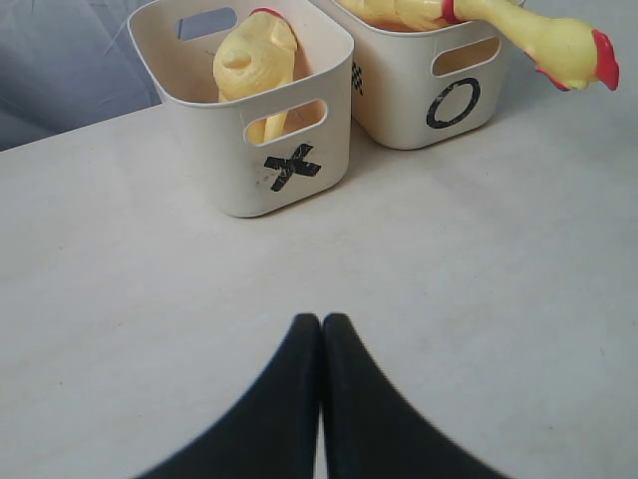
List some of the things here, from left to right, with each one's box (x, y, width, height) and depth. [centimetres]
1. beige plastic bin: [129, 0, 225, 218], 45.2 cm
2. yellow rubber chicken: [213, 8, 85, 136], 49.5 cm
3. beige plastic bin: [312, 0, 200, 150], 47.6 cm
4. yellow rubber chicken: [339, 0, 280, 91], 36.9 cm

